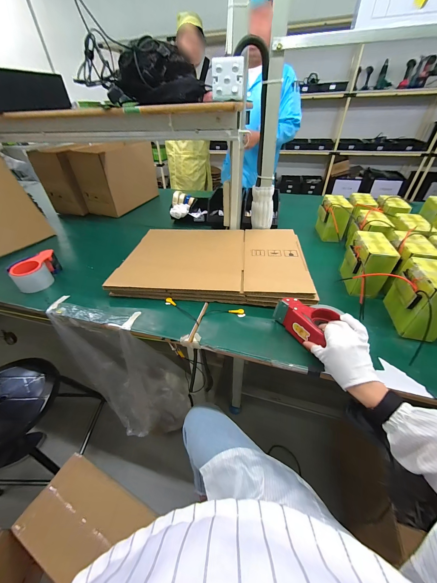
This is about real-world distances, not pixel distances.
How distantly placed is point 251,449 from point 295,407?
1.850 ft

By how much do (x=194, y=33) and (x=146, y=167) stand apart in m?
0.94

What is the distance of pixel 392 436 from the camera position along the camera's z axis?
36.1 cm

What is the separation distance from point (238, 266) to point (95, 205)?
39.03 inches

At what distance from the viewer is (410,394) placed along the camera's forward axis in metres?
0.45

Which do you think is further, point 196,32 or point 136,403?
point 196,32

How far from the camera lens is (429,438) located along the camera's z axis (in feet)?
1.08

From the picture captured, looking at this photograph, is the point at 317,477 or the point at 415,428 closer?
the point at 415,428

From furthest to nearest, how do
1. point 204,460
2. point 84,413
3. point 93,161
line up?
point 84,413, point 93,161, point 204,460

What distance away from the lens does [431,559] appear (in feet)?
0.56

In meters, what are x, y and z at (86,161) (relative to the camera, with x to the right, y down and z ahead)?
(-0.643, -0.632, 1.072)

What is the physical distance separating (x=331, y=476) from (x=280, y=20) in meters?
1.67

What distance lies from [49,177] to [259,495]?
5.099ft

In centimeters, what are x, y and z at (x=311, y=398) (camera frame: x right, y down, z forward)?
(40.2, 46.2, 95.3)

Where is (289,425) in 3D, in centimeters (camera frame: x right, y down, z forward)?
(32.5, 61.8, 101.3)

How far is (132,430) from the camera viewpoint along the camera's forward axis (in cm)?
78.9

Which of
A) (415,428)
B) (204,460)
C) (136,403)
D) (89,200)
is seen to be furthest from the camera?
(89,200)

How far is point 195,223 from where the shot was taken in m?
1.09

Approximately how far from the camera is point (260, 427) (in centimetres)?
108.3

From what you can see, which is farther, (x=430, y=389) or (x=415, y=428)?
(x=430, y=389)

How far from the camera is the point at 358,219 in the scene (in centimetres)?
80.9

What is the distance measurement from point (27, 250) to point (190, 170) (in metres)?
1.27

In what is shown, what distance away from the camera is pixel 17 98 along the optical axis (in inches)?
33.25
